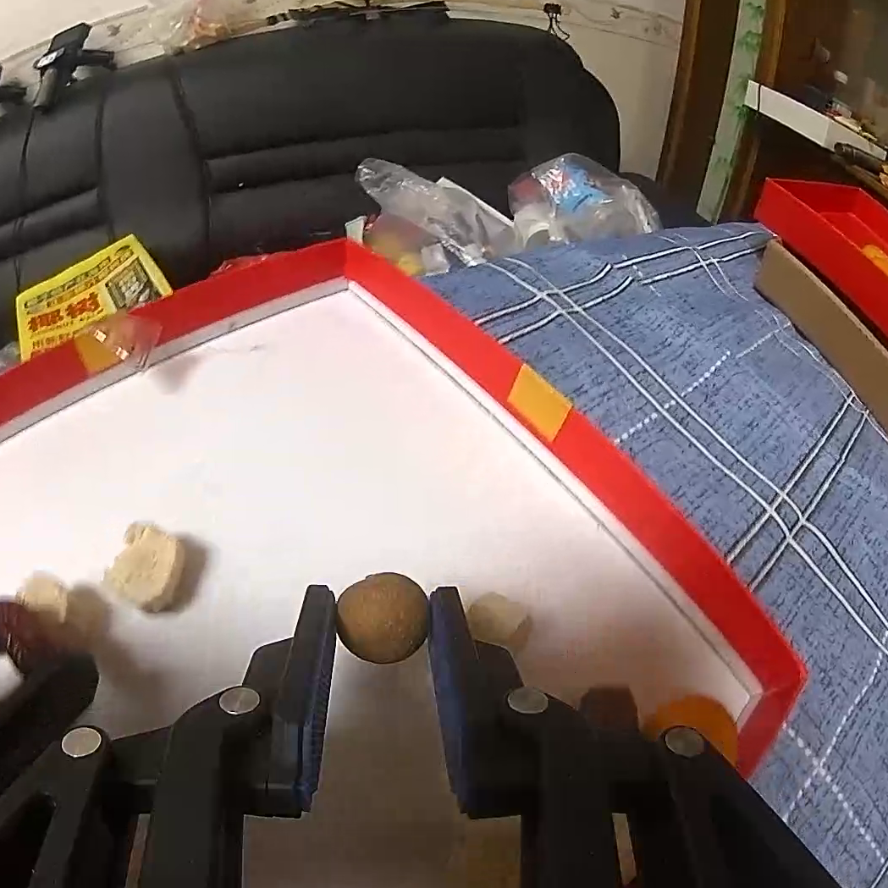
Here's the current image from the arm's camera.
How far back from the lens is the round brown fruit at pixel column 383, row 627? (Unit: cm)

10.7 centimeters

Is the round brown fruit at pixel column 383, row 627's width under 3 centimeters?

Yes

